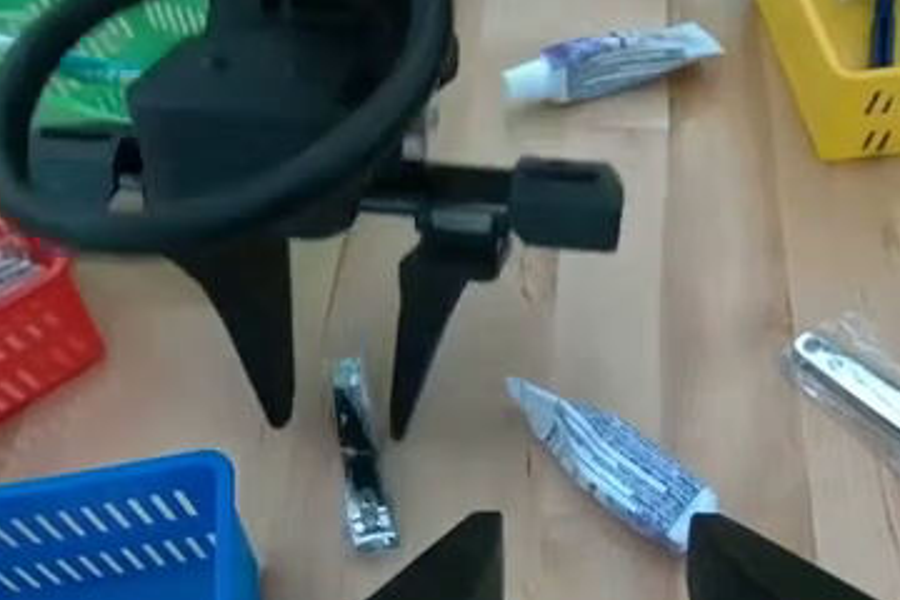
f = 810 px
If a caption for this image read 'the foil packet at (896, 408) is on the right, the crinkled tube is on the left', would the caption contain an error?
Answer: no
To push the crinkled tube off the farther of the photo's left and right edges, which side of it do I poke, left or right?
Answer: right
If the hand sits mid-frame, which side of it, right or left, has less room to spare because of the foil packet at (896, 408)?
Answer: right
